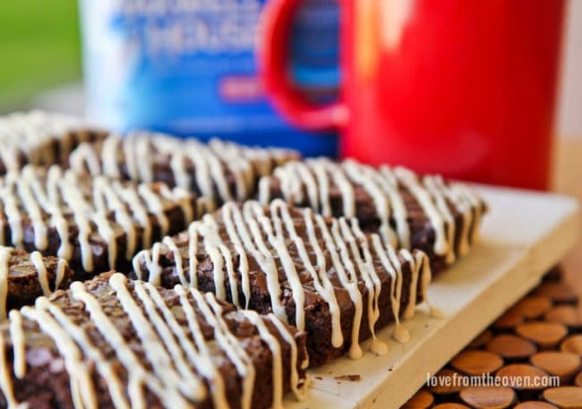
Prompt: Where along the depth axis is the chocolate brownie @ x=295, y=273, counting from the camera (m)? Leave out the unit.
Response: 0.31

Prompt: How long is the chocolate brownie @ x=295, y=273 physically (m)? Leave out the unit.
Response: 0.07

